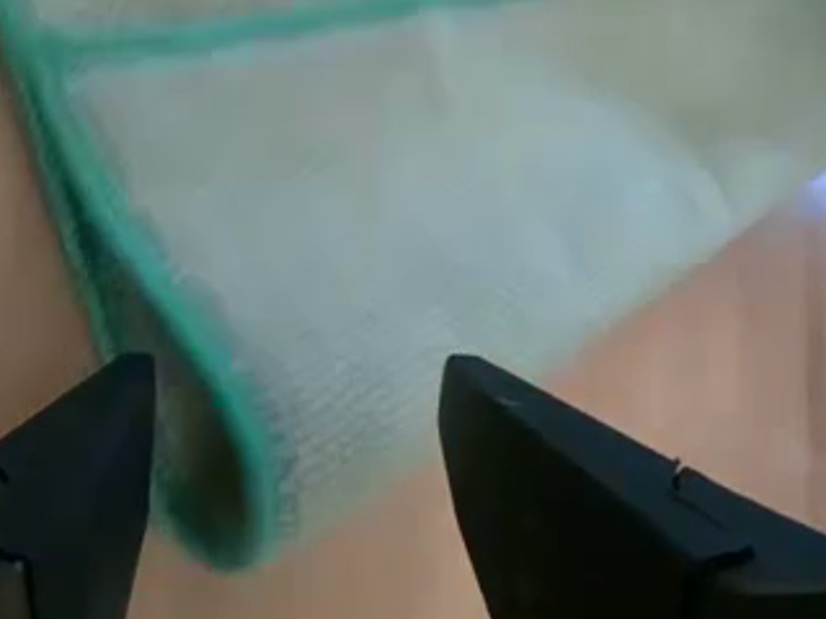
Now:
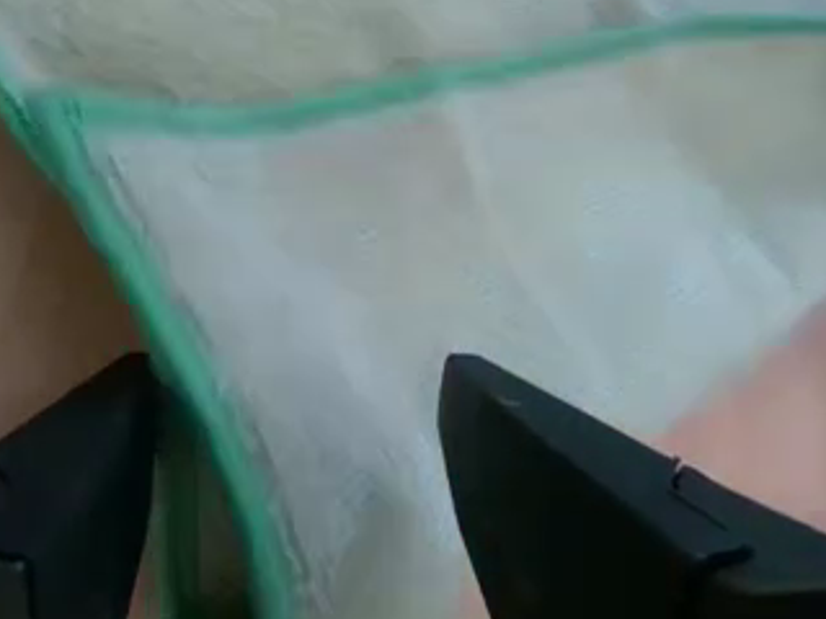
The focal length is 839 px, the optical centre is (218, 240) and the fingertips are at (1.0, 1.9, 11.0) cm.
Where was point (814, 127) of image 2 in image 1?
[753, 67]
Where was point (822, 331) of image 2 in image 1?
[743, 256]
